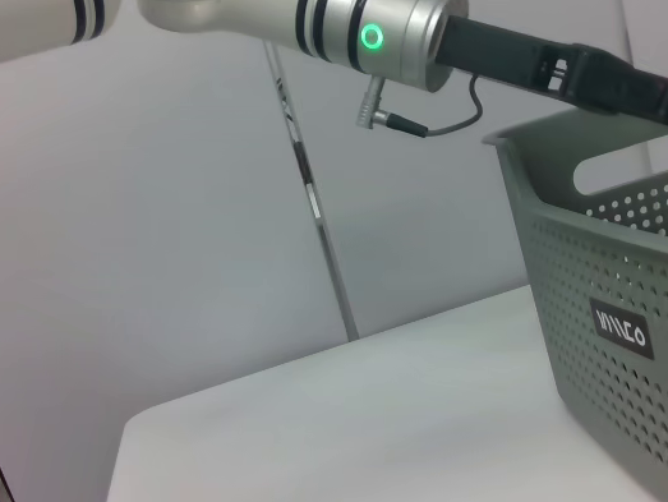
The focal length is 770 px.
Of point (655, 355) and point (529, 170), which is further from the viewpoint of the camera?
point (529, 170)

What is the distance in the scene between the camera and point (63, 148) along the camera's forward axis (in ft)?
2.442

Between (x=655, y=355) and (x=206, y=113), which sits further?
(x=206, y=113)

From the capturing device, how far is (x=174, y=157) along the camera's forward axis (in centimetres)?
75.6

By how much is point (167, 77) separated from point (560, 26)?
39.1 centimetres

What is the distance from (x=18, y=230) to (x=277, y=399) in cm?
30.1

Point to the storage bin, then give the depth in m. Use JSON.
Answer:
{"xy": [650, 317], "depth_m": 0.351}

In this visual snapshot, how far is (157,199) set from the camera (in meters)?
0.764

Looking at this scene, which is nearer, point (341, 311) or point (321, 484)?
point (321, 484)

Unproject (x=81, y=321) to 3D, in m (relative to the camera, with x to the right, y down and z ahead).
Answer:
(-0.253, 0.070, 0.786)

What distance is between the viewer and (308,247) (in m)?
0.792

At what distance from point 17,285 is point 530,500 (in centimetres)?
54.4

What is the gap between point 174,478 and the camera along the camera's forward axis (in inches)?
24.10

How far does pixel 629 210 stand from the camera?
561 mm

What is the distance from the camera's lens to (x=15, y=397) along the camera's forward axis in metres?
0.798

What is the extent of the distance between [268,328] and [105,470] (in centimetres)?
22.6

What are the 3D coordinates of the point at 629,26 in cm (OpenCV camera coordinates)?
(29.9, -22.8, 78.2)

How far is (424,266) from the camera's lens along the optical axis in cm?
81.1
